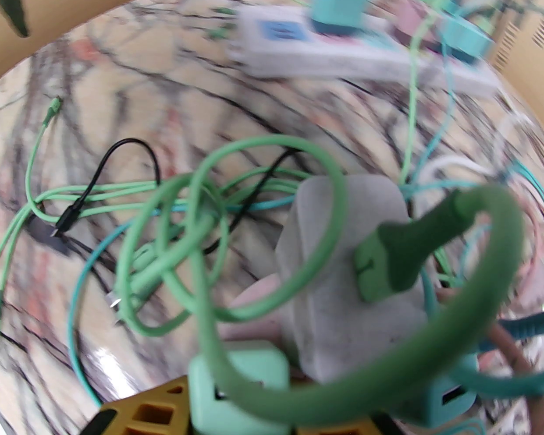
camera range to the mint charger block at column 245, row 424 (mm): 57
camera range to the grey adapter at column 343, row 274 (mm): 67
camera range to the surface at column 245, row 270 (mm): 150
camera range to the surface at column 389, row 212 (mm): 75
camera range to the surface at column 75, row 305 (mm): 129
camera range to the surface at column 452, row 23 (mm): 178
